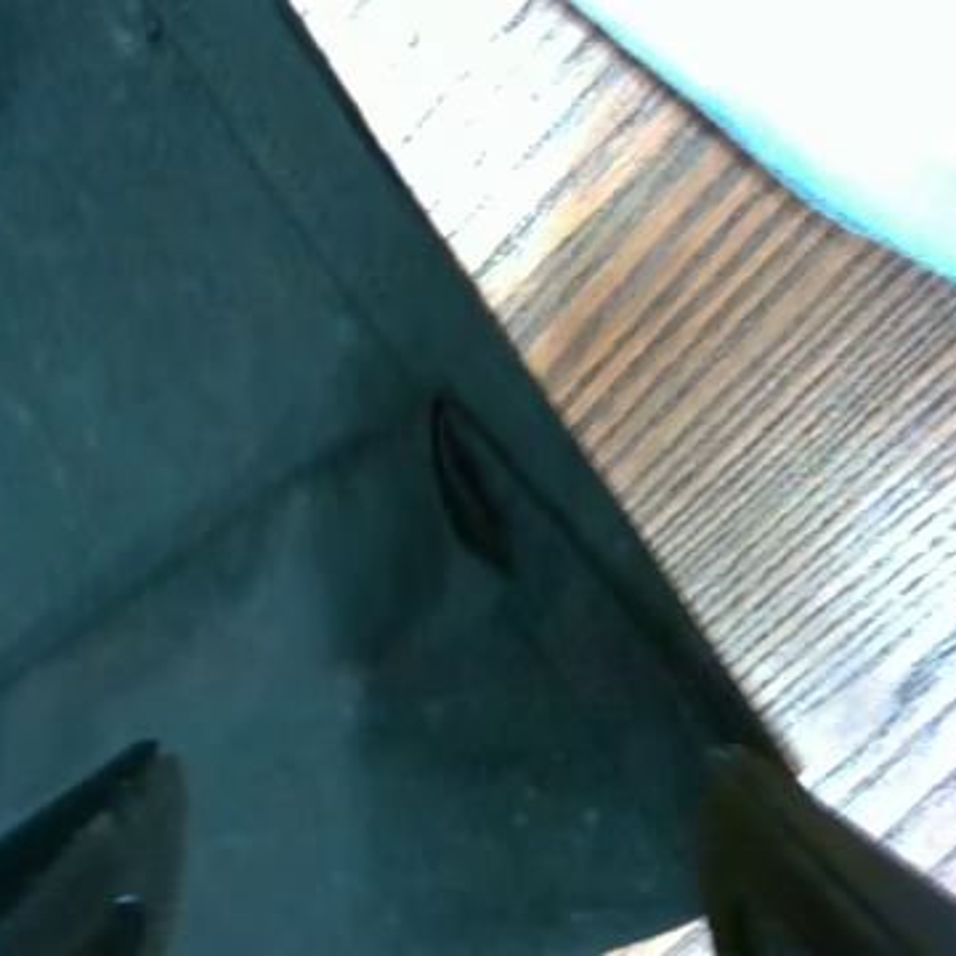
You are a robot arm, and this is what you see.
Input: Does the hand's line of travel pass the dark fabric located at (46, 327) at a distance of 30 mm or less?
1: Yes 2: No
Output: 2
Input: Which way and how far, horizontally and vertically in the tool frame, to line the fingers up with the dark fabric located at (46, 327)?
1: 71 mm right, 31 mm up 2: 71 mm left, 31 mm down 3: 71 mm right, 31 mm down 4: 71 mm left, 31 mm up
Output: 4
